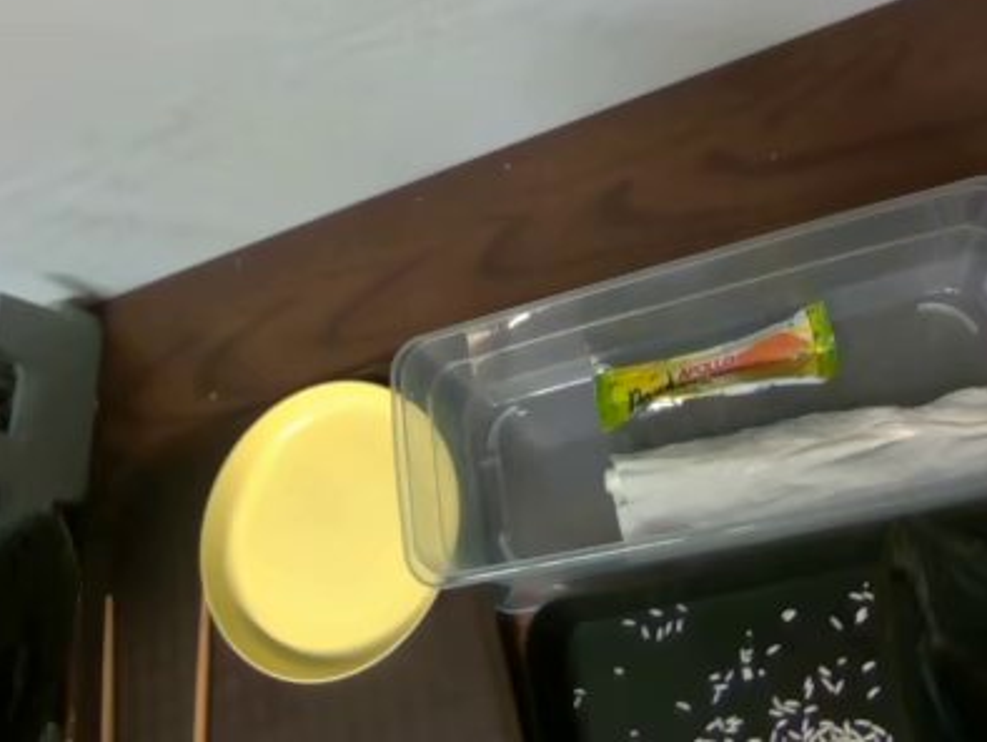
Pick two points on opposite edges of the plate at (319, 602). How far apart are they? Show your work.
Physical size ≈ 18.3 cm
Edges: (277, 405), (339, 678)
Size in pixels = sqrt((339 - 277)^2 + (678 - 405)^2) = 280 px
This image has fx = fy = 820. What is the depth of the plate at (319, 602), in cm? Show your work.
Depth = focal length * physical size / size in pixels = 820 * 18.3 / 280 = 53.6 cm
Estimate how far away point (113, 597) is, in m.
0.576
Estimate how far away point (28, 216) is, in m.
0.608
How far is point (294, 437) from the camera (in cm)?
57.4
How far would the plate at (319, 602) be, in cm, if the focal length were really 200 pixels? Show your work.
Depth = focal length * physical size / size in pixels = 200 * 18.3 / 280 = 13.1 cm
